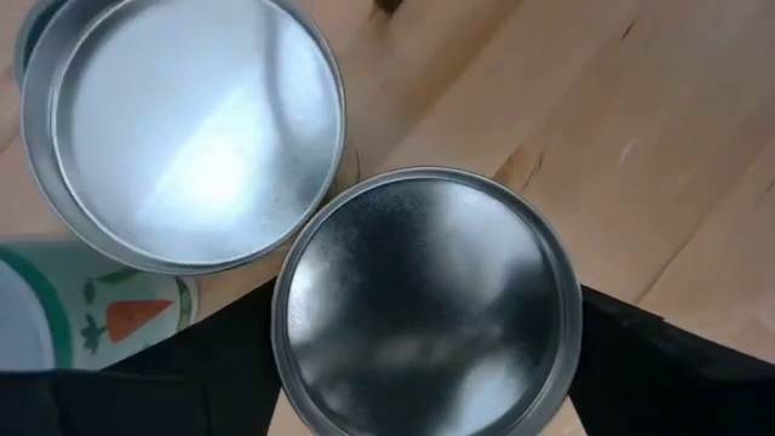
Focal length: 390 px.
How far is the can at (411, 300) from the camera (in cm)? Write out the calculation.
Actual size ≈ 6.6 cm
Edges: (274, 300), (580, 300)
Size in the image = 580 − 274 = 306 px
Distance from the camera = focal length × actual size ÷ size in the image = 390 × 6.6 ÷ 306 = 8.4 cm
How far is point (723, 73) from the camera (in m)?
0.18
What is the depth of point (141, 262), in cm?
8.8
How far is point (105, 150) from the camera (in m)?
0.09
